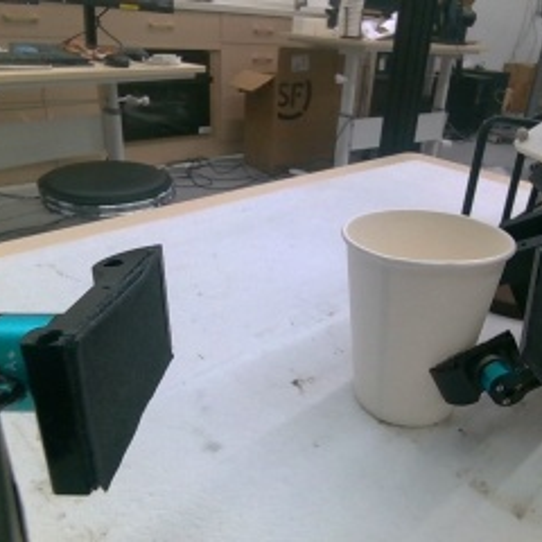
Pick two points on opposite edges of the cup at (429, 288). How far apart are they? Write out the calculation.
Real size ≈ 10.5 cm
Edges: (429, 211), (429, 423)
Apparent size = 423 - 211 = 212 px
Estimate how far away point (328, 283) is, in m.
0.368
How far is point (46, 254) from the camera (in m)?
0.378
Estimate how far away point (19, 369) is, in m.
0.076
